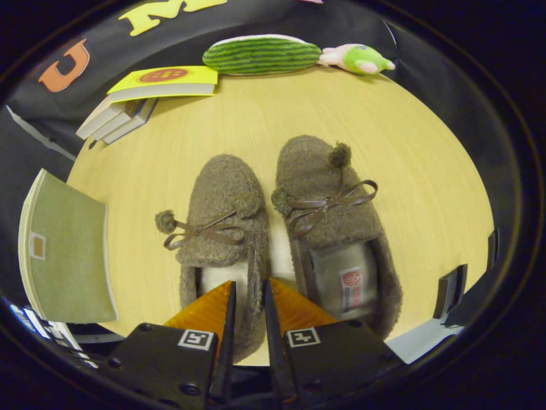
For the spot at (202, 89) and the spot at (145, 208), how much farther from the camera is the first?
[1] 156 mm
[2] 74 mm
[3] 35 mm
[2] 74 mm
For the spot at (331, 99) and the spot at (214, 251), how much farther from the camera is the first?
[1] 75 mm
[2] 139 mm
[2] 139 mm
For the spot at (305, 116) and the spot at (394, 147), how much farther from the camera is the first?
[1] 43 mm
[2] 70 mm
[1] 43 mm
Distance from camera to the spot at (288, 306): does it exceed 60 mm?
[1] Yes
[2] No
[1] Yes
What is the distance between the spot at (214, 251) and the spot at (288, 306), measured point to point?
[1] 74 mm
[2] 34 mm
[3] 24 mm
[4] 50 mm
[1] 74 mm
